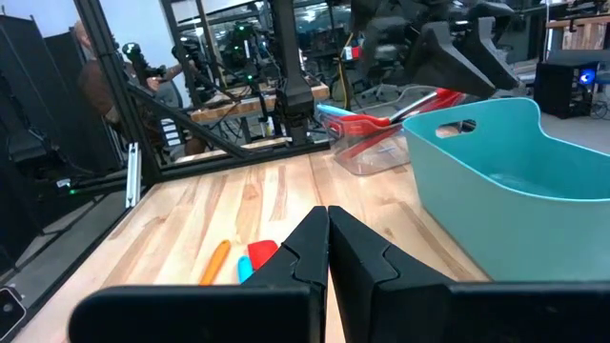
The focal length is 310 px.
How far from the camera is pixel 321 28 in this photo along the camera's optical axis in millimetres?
3506

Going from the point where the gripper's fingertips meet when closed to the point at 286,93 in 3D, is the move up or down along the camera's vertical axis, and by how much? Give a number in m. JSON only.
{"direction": "up", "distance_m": 0.190}

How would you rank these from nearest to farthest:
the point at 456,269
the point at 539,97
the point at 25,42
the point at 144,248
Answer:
the point at 456,269 → the point at 144,248 → the point at 25,42 → the point at 539,97

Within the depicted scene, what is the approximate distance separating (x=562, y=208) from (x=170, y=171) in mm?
733

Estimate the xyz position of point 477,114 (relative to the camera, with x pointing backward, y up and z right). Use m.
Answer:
(-0.410, 0.077, 0.230)

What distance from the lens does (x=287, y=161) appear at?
0.71 m

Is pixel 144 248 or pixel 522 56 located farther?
pixel 522 56

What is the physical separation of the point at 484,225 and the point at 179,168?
670 mm

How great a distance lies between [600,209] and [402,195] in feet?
0.95

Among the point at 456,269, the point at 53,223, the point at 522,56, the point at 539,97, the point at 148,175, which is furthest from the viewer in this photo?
the point at 522,56

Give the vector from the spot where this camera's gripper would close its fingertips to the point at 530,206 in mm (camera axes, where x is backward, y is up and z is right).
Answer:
(-119, -7, 158)

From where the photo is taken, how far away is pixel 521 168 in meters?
0.42

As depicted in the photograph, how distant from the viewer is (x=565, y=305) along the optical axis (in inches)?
1.36

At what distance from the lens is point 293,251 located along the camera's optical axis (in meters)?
0.07

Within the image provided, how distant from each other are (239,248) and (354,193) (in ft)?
0.67

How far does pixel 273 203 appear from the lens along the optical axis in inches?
20.98

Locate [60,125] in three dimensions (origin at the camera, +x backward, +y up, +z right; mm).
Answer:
(-2338, 358, -1862)

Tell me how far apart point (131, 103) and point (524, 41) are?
15.842 feet

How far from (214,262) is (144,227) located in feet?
0.70

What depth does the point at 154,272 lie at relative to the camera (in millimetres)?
406

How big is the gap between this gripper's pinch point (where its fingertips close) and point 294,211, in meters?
0.39

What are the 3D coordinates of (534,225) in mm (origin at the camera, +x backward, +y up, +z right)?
(-230, -40, 172)

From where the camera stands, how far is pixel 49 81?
2285mm

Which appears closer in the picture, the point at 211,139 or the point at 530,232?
the point at 530,232

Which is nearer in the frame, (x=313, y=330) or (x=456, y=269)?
(x=313, y=330)

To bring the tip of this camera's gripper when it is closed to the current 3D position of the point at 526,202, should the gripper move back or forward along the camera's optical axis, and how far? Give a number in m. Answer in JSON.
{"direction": "forward", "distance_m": 0.121}

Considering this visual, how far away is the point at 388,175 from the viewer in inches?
21.64
